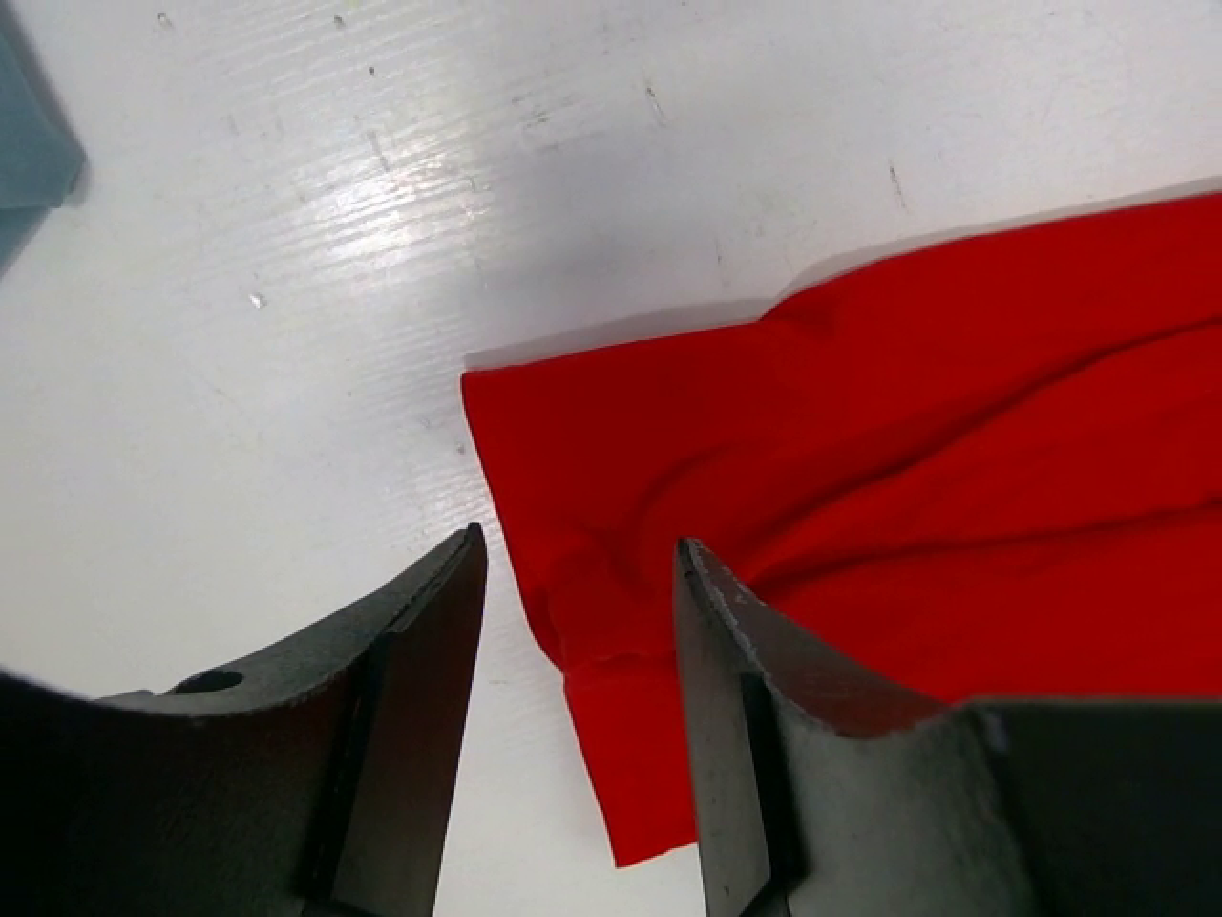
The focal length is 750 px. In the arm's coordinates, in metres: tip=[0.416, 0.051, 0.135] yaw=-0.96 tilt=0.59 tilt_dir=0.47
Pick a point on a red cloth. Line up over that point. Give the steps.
Red cloth: pixel (951, 457)
Spot straight below the gripper: (561, 417)
Error right in the image ≈ 0.145 m
Error up in the image ≈ -0.017 m
Image right, in the arm's axes = (cos(yaw), sin(yaw)) = (cos(-0.96), sin(-0.96)) = (0.574, -0.819)
Image up, in the arm's axes = (-sin(yaw), cos(yaw)) = (0.819, 0.574)
Move = error right · image right + error up · image up = 0.145 · (0.574, -0.819) + (-0.017) · (0.819, 0.574) = (0.069, -0.129) m
Target = tip + move = (0.416, 0.051) + (0.069, -0.129) = (0.485, -0.078) m
Distance to move = √(0.069² + (-0.129)²) = 0.146 m
Lined up before moving (within 0.02 m)? 0.146 ≥ 0.02, so no
